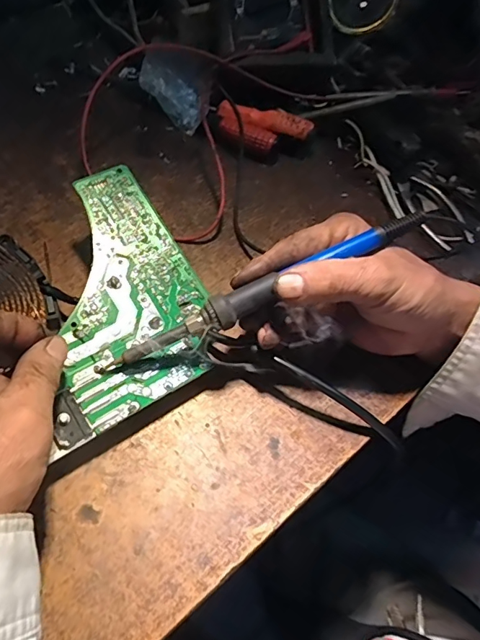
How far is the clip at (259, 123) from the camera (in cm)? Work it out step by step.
Opposite edges: (216, 112), (313, 128)
Actual size across the view ≈ 9.0 cm
Size in the image = √((313 − 216)² + (128 − 112)²) = 98 px
Focal length ≈ 470 px
Distance = focal length × actual size / size in the image = 470 × 9.0 / 98 = 43.2 cm
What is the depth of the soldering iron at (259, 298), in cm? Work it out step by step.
Opposite edges: (101, 373), (421, 213)
Actual size across the view ≈ 22.0 cm
Size in the image = √((421 − 101)² + (373 − 213)²) = 358 px
Distance = focal length × actual size / size in the image = 470 × 22.0 / 358 = 28.9 cm
